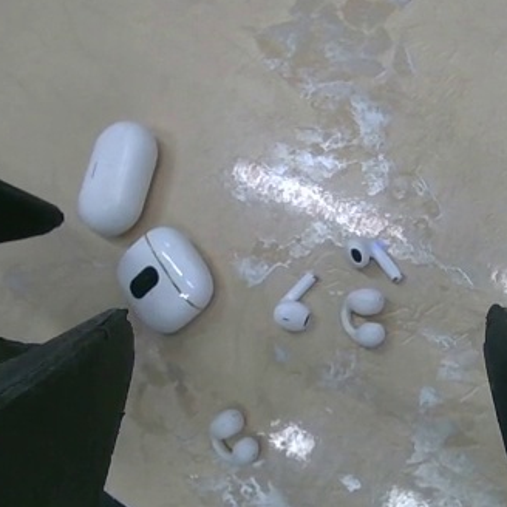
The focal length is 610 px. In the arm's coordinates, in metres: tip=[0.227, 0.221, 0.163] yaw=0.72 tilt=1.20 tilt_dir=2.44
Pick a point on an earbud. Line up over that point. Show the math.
Earbud: pixel (364, 300)
Where the gripper would land: (417, 373)
Gap right in the picture ~ -0.021 m
Gap up in the picture ~ 0.033 m
Picture right, in the arm's axes = (cos(yaw), sin(yaw)) = (cos(0.72), sin(0.72)) = (0.752, 0.659)
Picture up, in the arm's axes = (-sin(yaw), cos(yaw)) = (-0.659, 0.752)
Move = gap right * picture right + gap up * picture up = -0.021 * (0.752, 0.659) + 0.033 * (-0.659, 0.752) = (-0.038, 0.011) m
Target = tip + move = (0.227, 0.221) + (-0.038, 0.011) = (0.189, 0.232) m
Distance to move = sqrt((-0.038)**2 + 0.011**2) = 0.040 m
Already lined up (within 0.02 m)? 0.040 >= 0.02, so no
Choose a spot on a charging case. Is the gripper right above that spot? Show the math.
Charging case: pixel (164, 275)
Where the gripper would land: (417, 373)
Gap right in the picture ~ -0.123 m
Gap up in the picture ~ 0.051 m
Picture right, in the arm's axes = (cos(yaw), sin(yaw)) = (cos(0.72), sin(0.72)) = (0.752, 0.659)
Picture up, in the arm's axes = (-sin(yaw), cos(yaw)) = (-0.659, 0.752)
Move = gap right * picture right + gap up * picture up = -0.123 * (0.752, 0.659) + 0.051 * (-0.659, 0.752) = (-0.126, -0.043) m
Target = tip + move = (0.227, 0.221) + (-0.126, -0.043) = (0.101, 0.178) m
Distance to move = sqrt((-0.126)**2 + (-0.043)**2) = 0.133 m
Lined up (within 0.02 m)? 0.133 >= 0.02, so no
